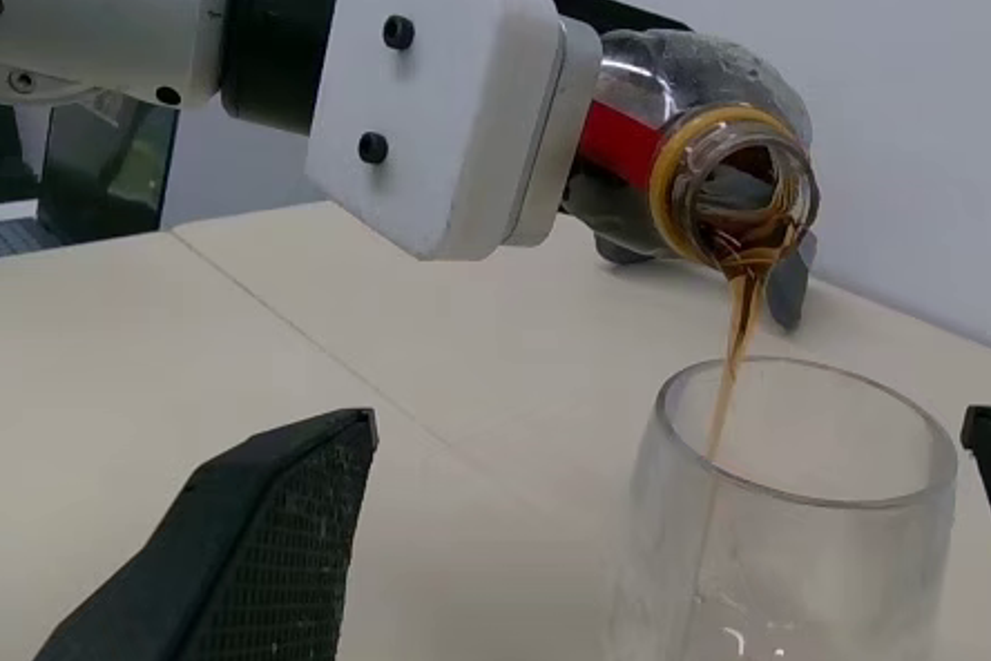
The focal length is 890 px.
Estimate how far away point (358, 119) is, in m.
0.158
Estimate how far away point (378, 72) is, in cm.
15.3
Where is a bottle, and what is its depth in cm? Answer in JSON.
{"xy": [695, 146], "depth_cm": 15.3}
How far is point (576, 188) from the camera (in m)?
0.168
